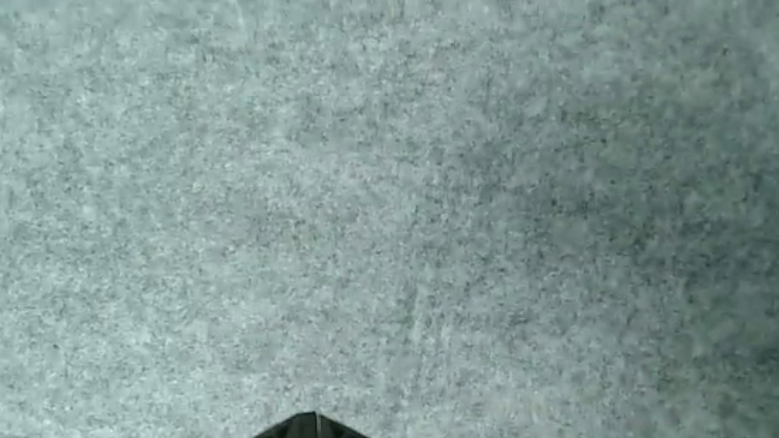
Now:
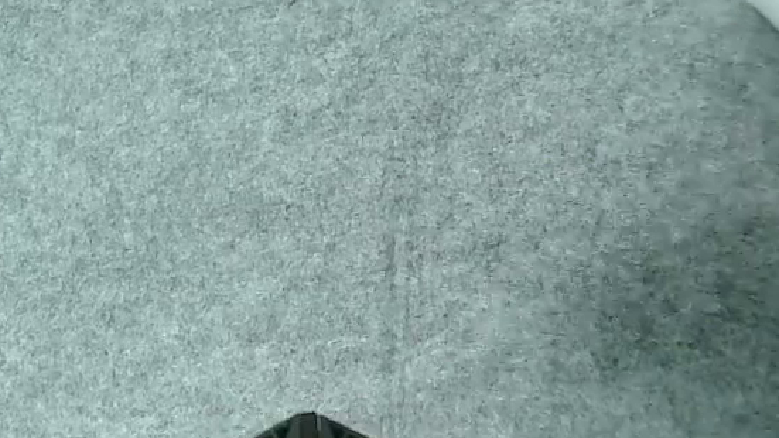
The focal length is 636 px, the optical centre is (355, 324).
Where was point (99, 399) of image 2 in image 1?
[46, 398]
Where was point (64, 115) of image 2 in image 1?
out of view
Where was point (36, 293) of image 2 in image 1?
out of view
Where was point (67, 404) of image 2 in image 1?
[3, 397]
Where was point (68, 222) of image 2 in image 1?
[5, 171]
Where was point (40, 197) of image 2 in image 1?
out of view
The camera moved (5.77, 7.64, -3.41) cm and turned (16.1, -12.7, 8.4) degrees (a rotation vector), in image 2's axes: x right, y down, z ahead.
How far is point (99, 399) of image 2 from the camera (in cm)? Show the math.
In image 1: (46, 398)
Lens distortion: small
Without the rotation = (46, 398) rotated by (-16.1, 12.7, -8.4) degrees = (215, 613)
Shift in y = 613 - 399 = 214 px
Pixels from centre = 613 - 324 = 289 px
Depth = (focal length · move down - pixels from centre · move ahead) / shift = (636 · 7.64 - 289 · (-3.41)) / 214 = (4859.04 - (-985.49)) / 214 = 5844.53 / 214 = 27.3 cm
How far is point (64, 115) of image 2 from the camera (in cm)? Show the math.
In image 1: out of view, so can't triangulate
Depth by eye ≈ 30.7 cm
